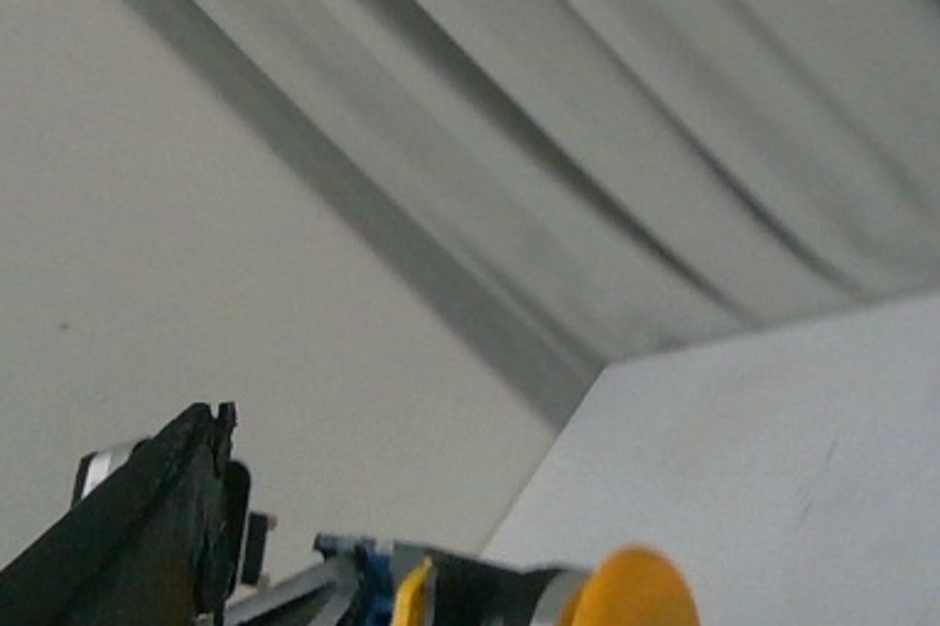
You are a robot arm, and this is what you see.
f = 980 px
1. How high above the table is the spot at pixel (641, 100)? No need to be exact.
Around 0.24 m.
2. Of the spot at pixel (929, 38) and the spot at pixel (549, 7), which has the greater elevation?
The spot at pixel (549, 7).
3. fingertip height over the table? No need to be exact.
Around 0.35 m.
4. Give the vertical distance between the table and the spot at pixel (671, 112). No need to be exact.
Around 0.22 m.
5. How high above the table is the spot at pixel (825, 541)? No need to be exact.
Around 0.00 m.
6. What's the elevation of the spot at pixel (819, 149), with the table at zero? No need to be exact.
Around 0.15 m.
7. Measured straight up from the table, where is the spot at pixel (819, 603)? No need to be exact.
Around 0.00 m.
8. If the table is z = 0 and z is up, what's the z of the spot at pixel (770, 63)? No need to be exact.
Around 0.22 m.
